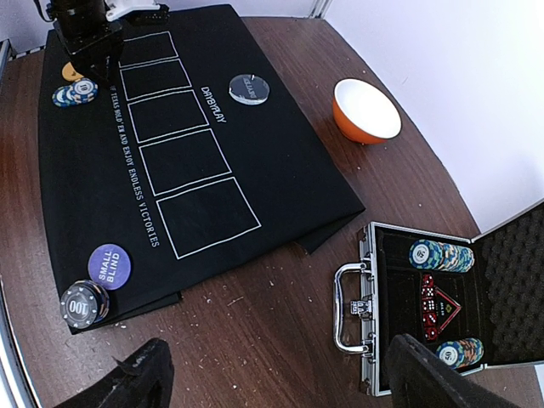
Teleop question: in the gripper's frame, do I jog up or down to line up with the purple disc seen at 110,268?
Down
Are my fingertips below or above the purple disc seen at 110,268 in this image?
Below
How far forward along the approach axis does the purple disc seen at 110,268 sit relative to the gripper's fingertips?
5.4 in
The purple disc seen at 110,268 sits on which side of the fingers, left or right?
Left
